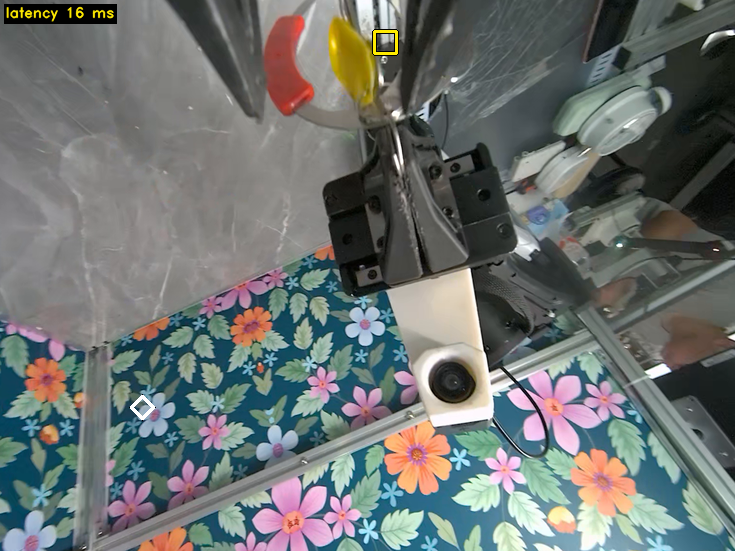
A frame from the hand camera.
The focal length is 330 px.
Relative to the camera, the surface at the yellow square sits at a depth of 0.135 meters.
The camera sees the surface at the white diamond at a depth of 0.678 meters.
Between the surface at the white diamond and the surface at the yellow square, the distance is 0.834 meters.
